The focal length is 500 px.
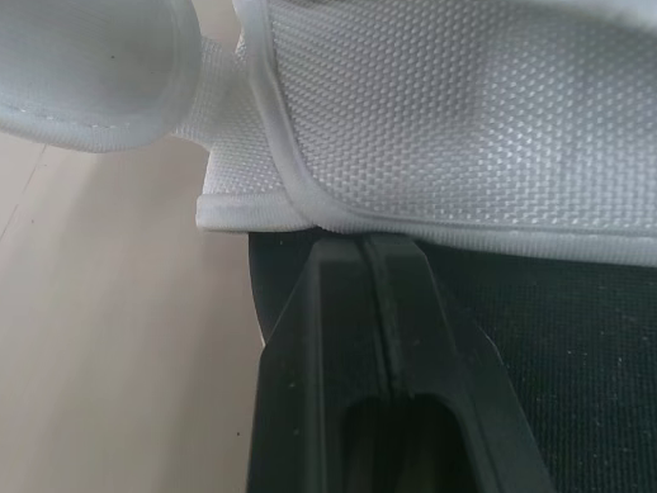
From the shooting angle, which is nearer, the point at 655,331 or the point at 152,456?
the point at 655,331

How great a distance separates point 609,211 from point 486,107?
0.024m

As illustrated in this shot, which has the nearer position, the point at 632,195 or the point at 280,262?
the point at 632,195

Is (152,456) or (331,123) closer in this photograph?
(331,123)

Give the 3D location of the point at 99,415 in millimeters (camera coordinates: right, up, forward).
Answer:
(-62, -45, 133)

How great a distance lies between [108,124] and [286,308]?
0.183 feet

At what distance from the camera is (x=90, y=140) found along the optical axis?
94mm

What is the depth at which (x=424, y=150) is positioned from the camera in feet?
0.269

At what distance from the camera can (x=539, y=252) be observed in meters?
0.082

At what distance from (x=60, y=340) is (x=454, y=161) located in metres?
0.136

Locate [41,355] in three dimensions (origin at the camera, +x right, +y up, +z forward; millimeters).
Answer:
(-91, -35, 156)

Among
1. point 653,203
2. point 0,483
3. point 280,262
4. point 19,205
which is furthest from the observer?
point 19,205

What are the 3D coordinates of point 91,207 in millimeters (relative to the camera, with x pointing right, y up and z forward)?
(-90, 15, 185)

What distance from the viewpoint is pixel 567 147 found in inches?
2.94

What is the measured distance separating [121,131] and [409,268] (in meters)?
0.066

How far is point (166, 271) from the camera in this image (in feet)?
0.490

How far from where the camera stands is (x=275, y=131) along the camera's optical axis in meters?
0.096

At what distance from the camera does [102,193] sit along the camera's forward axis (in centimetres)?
18.7

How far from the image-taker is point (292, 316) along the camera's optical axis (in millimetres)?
66

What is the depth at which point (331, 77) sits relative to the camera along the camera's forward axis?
91 millimetres

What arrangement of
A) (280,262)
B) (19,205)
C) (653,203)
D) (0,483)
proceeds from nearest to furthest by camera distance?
1. (653,203)
2. (280,262)
3. (0,483)
4. (19,205)
